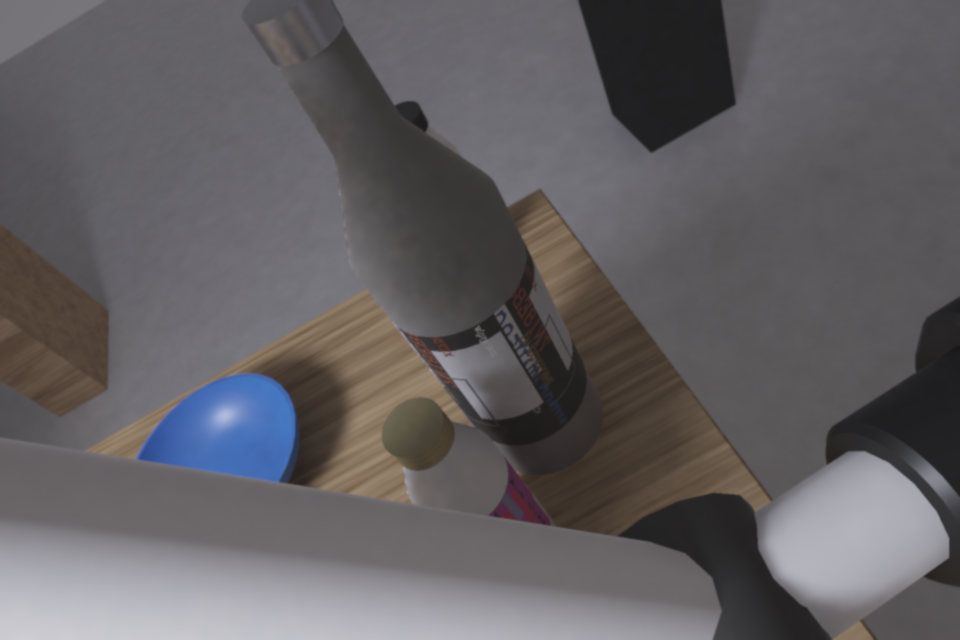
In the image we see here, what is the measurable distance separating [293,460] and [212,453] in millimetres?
104

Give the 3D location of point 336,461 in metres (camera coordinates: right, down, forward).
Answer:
(-0.100, 0.099, 0.514)

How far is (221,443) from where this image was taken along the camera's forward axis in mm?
559

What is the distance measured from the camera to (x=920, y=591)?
1023mm

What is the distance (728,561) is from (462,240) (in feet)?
0.53

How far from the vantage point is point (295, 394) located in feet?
1.86

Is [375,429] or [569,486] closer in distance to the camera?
[569,486]

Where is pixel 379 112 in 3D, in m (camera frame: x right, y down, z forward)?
(-0.038, -0.079, 0.278)

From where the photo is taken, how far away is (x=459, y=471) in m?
0.33

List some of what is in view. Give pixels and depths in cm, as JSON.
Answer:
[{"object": "bottle", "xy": [437, 249], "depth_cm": 30.4}]

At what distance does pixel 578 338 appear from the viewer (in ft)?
1.64

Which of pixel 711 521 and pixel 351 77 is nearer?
pixel 711 521

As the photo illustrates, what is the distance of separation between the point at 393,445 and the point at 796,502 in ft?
0.54

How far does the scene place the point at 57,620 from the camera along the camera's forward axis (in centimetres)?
14.6

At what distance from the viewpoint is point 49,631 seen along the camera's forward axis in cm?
14.7

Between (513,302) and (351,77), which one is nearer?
(351,77)

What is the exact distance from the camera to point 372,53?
2565 mm

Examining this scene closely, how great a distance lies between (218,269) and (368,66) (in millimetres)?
1993
